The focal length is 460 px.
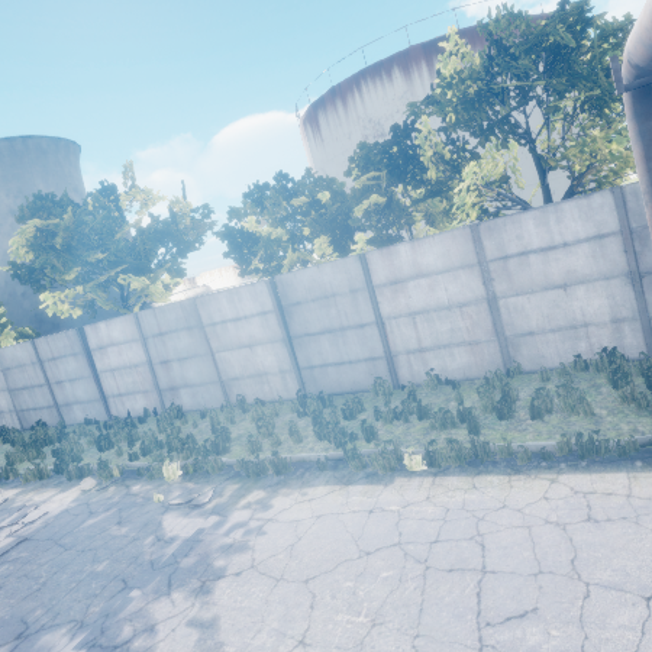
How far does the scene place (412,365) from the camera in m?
12.2

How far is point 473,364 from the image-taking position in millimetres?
11492

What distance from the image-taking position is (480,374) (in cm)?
1149

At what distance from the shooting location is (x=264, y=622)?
18.8 feet

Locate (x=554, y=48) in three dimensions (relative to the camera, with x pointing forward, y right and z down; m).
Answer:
(10.53, 5.48, -6.69)

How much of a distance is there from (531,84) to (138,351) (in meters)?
14.6

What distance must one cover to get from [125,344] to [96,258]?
3896 mm

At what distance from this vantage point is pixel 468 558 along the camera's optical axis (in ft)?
18.9

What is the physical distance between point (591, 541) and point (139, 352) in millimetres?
14664

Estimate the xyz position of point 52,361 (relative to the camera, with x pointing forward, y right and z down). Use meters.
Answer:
(18.57, -10.71, 1.30)

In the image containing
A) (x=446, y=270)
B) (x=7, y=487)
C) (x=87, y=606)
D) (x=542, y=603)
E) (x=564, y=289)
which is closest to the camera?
(x=542, y=603)

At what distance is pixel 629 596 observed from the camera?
4669 millimetres

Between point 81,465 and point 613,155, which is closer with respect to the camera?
point 613,155

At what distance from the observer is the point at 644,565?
495 centimetres

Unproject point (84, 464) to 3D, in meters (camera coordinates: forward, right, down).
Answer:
(12.49, -6.26, 3.53)

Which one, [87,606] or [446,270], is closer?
[87,606]

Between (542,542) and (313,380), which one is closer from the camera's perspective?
(542,542)

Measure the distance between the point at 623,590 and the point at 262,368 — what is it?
10.7 m

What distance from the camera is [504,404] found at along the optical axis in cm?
923

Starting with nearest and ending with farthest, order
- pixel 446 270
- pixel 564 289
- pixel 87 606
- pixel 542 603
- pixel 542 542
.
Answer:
pixel 542 603 < pixel 542 542 < pixel 87 606 < pixel 564 289 < pixel 446 270

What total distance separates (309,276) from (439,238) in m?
3.75

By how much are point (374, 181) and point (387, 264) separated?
14.7 feet

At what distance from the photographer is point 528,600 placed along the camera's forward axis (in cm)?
496
